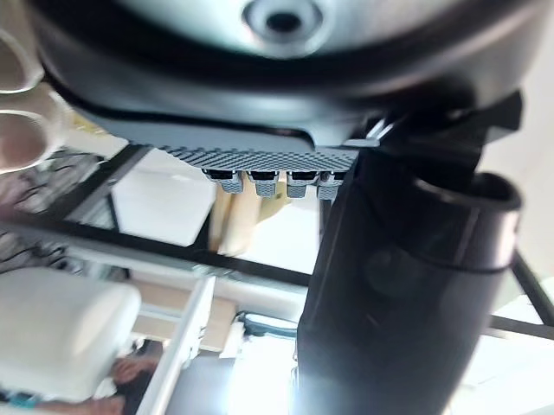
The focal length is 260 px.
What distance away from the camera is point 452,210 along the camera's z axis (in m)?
0.044

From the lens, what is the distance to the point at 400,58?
40 millimetres

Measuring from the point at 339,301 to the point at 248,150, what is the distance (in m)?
0.043

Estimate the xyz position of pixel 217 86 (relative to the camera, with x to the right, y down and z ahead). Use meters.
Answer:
(-0.012, -0.023, 0.045)

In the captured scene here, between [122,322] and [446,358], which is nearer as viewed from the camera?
[446,358]

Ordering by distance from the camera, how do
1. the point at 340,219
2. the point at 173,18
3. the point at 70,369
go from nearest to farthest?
1. the point at 173,18
2. the point at 340,219
3. the point at 70,369

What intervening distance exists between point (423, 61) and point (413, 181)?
0.063 feet

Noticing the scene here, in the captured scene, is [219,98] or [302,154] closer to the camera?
[219,98]

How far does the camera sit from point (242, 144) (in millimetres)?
63

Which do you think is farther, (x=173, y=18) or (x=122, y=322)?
(x=122, y=322)

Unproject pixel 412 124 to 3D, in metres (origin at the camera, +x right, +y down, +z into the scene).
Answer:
(0.023, -0.018, 0.048)

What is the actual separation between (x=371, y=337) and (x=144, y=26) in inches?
2.66

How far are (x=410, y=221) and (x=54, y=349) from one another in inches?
45.53

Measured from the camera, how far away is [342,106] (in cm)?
4.7

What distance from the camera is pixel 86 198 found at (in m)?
0.333

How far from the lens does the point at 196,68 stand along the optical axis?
0.043m

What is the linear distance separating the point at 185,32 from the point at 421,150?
4.4cm

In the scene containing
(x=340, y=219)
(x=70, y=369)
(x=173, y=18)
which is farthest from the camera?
(x=70, y=369)

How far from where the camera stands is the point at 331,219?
63 millimetres

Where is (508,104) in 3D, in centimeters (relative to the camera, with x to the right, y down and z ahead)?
(4.0, -2.1, 4.6)

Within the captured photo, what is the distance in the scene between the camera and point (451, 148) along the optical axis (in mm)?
46

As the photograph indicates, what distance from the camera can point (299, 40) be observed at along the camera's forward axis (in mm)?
40

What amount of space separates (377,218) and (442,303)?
19 mm
